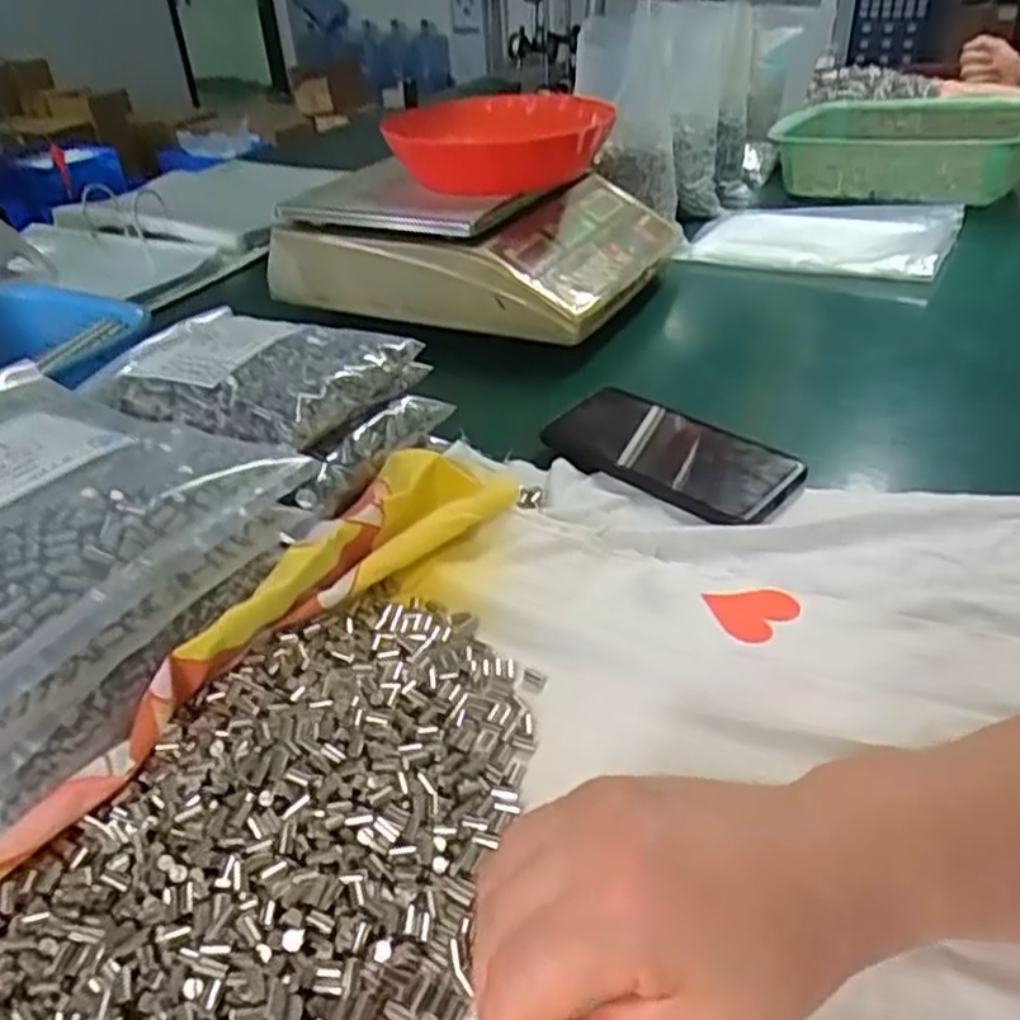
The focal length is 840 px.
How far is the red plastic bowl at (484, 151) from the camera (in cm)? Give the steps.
Edge pixels: (380, 132), (615, 118)
Physical size parallel to the image plane: about 21.9 cm
Apparent size = sqrt((615 - 380)^2 + (132 - 118)^2) = 235 px
Depth = focal length * physical size / apparent size = 840 * 21.9 / 235 = 78.3 cm
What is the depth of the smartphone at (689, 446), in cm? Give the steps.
Edge pixels: (561, 415), (787, 501)
Physical size parallel to the image plane: about 15.8 cm
Apparent size = sqrt((787 - 561)^2 + (501 - 415)^2) = 242 px
Depth = focal length * physical size / apparent size = 840 * 15.8 / 242 = 54.8 cm
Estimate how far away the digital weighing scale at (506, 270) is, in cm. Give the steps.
Edge pixels: (272, 297), (682, 234)
Physical size parallel to the image plane: about 40.7 cm
Apparent size = sqrt((682 - 272)^2 + (297 - 234)^2) = 415 px
Depth = focal length * physical size / apparent size = 840 * 40.7 / 415 = 82.4 cm
